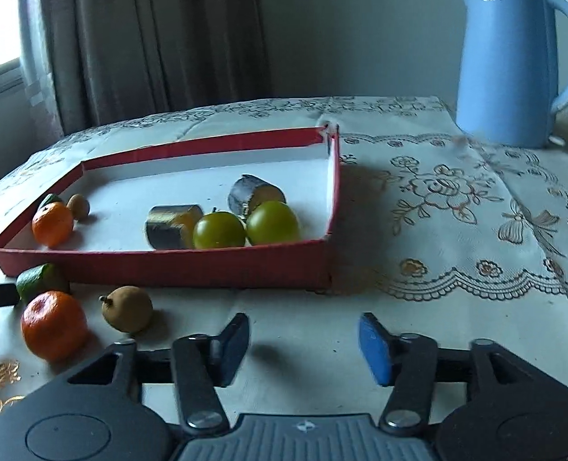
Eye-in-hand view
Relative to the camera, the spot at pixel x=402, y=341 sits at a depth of 90 mm.
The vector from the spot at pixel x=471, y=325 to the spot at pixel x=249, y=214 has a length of 156 mm.
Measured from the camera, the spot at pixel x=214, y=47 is 1117 mm away.
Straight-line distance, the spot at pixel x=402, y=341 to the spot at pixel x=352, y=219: 167 mm.
